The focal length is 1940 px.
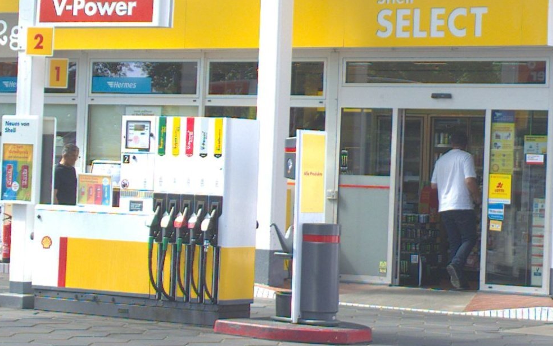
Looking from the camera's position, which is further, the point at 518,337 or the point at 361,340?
the point at 518,337

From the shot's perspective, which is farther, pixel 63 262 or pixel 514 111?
pixel 514 111

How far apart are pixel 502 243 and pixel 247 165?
212 inches

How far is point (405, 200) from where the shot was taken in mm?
23116

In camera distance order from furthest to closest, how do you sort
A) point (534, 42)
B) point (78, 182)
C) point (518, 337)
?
point (78, 182) > point (534, 42) > point (518, 337)

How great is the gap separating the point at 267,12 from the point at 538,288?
4.92 m

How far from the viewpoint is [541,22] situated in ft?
71.5

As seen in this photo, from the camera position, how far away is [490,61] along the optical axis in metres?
22.5

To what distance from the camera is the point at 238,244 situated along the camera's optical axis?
17938 mm

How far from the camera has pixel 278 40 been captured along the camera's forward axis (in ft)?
75.7

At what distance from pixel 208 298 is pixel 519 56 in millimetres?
5986

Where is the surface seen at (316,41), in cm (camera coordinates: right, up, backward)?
(49, 159, -2354)

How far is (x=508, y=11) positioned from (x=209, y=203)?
5540 mm

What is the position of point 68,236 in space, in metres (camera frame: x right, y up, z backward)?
(-2.05, -0.62, -19.14)

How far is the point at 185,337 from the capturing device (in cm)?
1680

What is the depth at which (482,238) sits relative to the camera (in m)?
22.9

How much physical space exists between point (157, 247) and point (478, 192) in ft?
18.3

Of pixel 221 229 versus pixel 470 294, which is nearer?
pixel 221 229

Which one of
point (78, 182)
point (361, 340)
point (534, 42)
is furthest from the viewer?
point (78, 182)

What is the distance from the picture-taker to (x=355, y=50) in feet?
77.6

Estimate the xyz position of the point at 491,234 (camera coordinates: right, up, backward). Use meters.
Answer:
(2.81, -0.79, -25.26)

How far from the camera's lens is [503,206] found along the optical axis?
73.4 ft

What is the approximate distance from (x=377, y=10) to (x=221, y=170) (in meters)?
5.62
